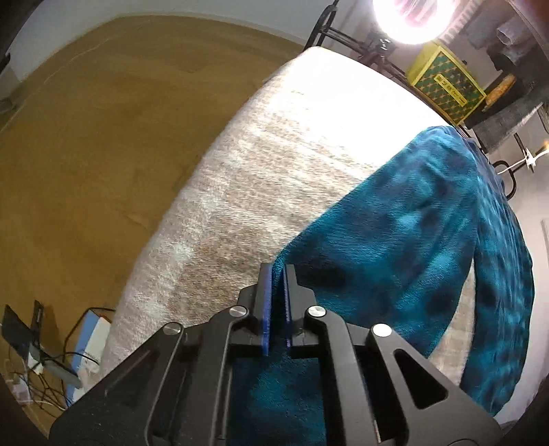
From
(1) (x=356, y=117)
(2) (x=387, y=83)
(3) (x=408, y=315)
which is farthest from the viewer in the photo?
(2) (x=387, y=83)

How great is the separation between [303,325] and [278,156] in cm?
13.4

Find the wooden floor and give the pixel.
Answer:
(86,137)

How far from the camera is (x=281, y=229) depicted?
0.142 meters

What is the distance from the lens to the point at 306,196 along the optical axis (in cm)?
15.8

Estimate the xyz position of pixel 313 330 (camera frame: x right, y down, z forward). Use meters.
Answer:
(0.015, 0.044, 0.071)

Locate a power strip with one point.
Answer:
(63,370)

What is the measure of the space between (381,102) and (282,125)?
0.202 meters

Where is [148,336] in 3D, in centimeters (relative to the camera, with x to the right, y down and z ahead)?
(-7.8, 7.4, 9.6)

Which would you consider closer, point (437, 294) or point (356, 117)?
point (437, 294)

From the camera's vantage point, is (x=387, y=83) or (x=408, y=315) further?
(x=387, y=83)

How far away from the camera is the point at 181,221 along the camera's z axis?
13.1cm

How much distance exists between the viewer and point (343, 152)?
0.625 feet

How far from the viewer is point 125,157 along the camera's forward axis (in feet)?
1.747

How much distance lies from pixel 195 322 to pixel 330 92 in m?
0.293

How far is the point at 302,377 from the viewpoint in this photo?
99 millimetres

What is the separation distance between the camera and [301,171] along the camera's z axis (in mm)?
168

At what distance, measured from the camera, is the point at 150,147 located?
0.569 metres

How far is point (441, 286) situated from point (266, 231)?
0.159 meters
